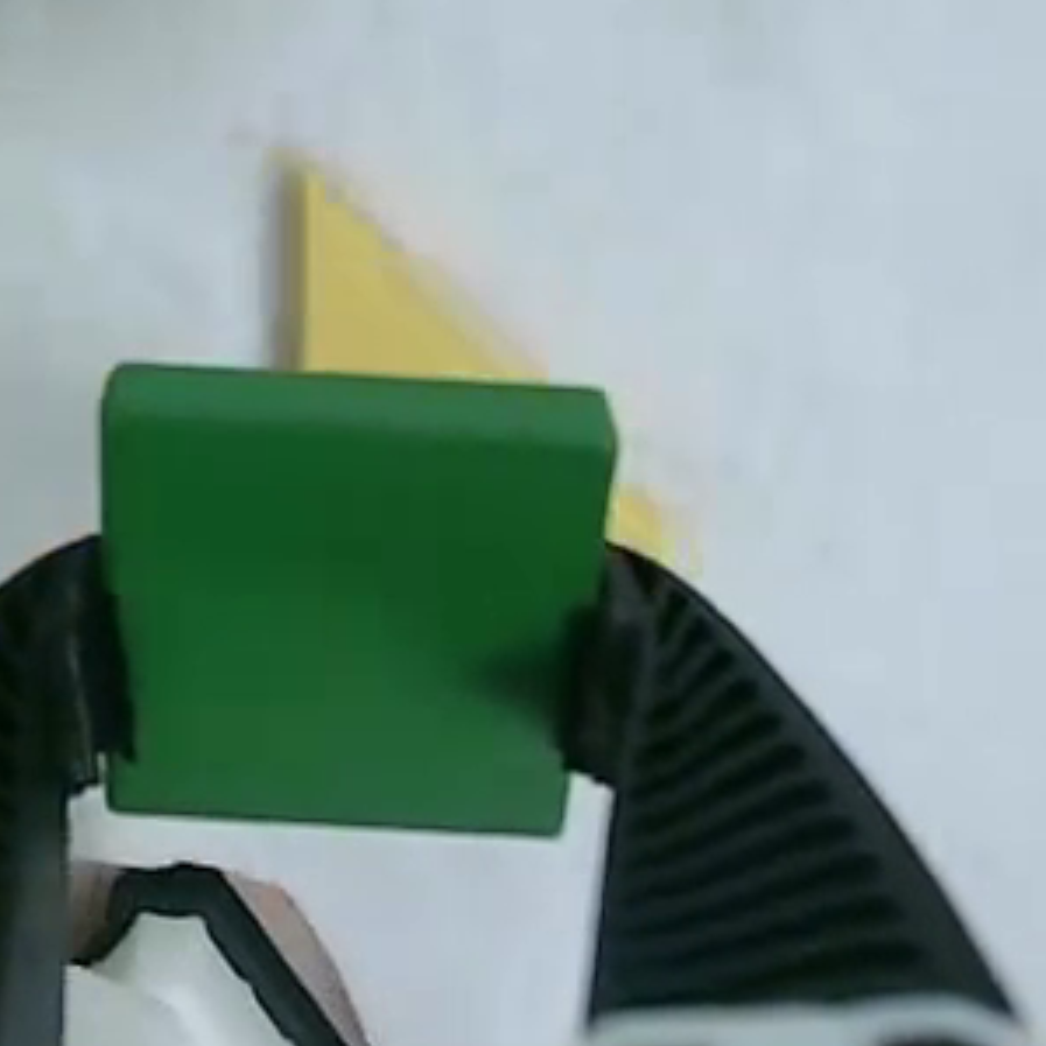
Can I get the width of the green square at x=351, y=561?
Close to 1.4 inches.
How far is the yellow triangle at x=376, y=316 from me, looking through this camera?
About 7.5 inches.
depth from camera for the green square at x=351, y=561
4.8 inches.
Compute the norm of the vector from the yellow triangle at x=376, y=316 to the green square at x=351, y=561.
I'd say 2.8 inches.
